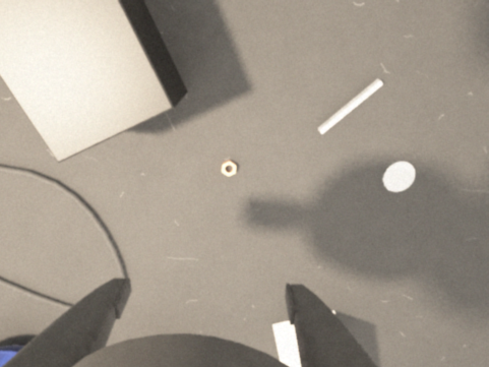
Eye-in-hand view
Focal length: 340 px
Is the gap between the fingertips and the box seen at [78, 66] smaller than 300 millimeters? Yes.
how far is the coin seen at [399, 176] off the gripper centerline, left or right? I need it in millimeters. 134 millimeters to the right.
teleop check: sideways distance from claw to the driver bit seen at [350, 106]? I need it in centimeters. 8.8 centimeters to the right.
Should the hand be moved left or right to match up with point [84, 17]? Left.
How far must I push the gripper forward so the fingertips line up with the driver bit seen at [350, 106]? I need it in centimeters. Roughly 12.5 centimeters.
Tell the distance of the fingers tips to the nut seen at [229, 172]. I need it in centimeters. Roughly 12.0 centimeters.
